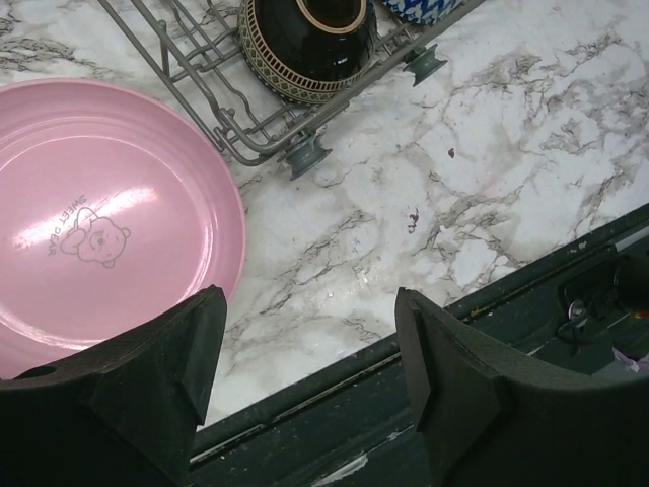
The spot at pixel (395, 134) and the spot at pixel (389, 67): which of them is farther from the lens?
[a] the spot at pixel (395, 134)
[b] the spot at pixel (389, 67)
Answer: [a]
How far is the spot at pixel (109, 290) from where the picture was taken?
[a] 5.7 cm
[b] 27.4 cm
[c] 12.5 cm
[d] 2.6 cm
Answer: [b]
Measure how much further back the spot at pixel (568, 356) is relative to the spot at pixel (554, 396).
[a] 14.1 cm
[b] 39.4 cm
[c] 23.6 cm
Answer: [b]
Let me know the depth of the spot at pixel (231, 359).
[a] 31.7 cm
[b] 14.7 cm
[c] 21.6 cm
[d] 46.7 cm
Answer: [a]
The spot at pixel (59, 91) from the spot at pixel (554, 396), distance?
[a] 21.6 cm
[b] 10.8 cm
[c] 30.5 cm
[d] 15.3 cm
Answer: [c]
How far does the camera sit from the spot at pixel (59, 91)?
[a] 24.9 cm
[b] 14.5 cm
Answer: [a]
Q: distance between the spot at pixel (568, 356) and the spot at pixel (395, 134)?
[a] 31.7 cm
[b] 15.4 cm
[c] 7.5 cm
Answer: [a]
